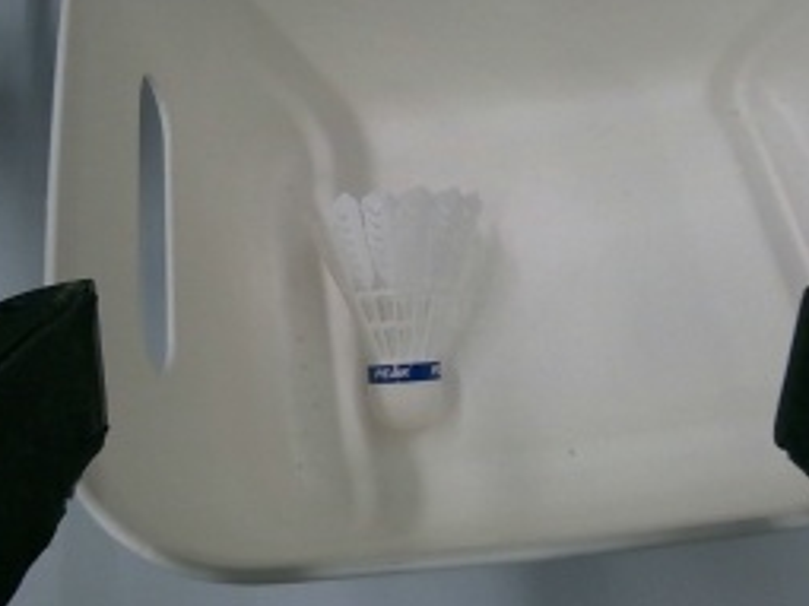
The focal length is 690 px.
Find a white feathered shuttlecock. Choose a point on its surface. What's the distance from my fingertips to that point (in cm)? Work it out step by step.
Where the fingertips would meet: at (424, 290), depth ≈ 11.2 cm
White feathered shuttlecock: at (407, 299), depth ≈ 24.7 cm
Forward = object depth - fingertip depth = 24.7 - 11.2 = 13.5 cm
Right of the fingertips ≈ 0.5 cm
Down from the fingertips ≈ 1.1 cm
Distance = √(forward² + right² + down²) = √(13.5² + 0.5² + 1.1²) = 13.6 cm
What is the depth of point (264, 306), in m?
0.244
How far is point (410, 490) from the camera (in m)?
0.241
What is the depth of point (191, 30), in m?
0.215
